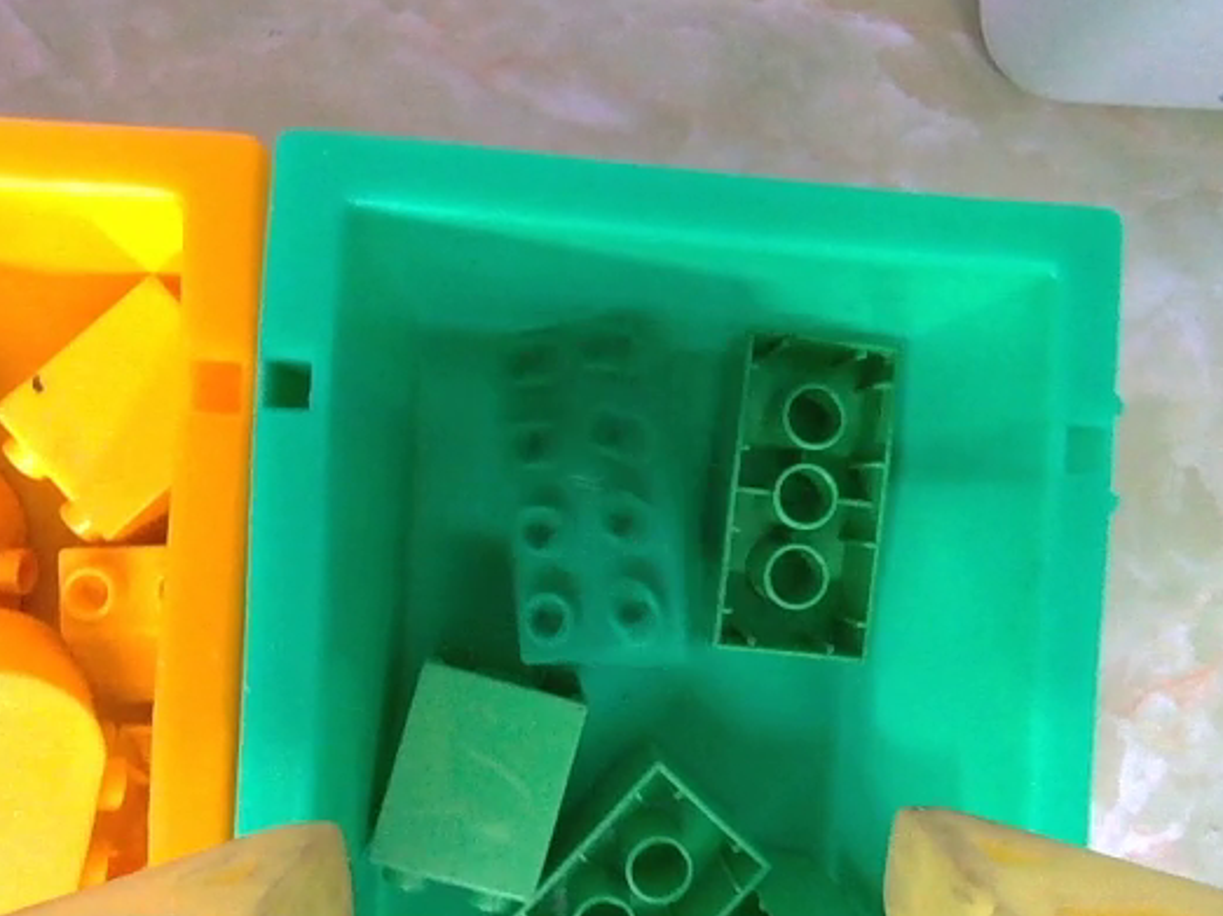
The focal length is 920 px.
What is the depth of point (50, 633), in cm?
16.8
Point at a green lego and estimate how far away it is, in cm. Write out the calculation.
Position in the image: (488, 746)
Edges: (449, 884), (505, 683)
Size in the image = √((505 − 449)² + (884 − 683)²) = 209 px
Real size ≈ 3.9 cm
Depth = focal length × real size ÷ size in the image = 920 × 3.9 ÷ 209 = 17.2 cm
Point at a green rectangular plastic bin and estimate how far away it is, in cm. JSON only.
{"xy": [415, 254], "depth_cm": 14.2}
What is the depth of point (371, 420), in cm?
15.0
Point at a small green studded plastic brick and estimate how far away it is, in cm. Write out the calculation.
Position in the image: (811, 465)
Edges: (790, 652), (824, 342)
Size in the image = √((824 − 790)² + (652 − 342)²) = 312 px
Real size ≈ 6.3 cm
Depth = focal length × real size ÷ size in the image = 920 × 6.3 ÷ 312 = 18.6 cm
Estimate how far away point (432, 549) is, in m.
0.199
